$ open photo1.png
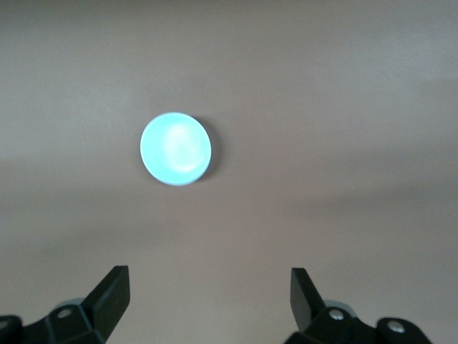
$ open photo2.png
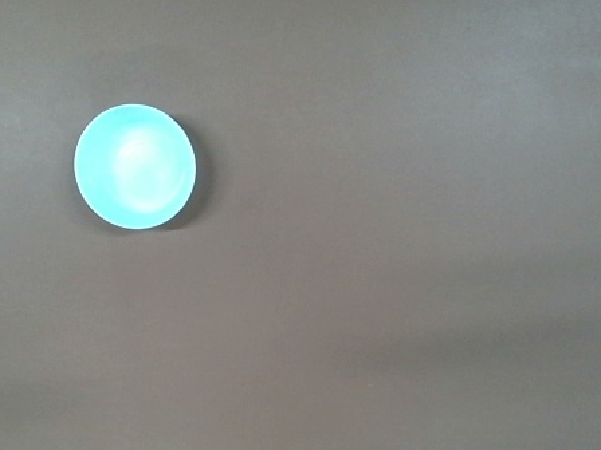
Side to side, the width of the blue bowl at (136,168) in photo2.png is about twelve centimetres.
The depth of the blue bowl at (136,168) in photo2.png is fifty-four centimetres.
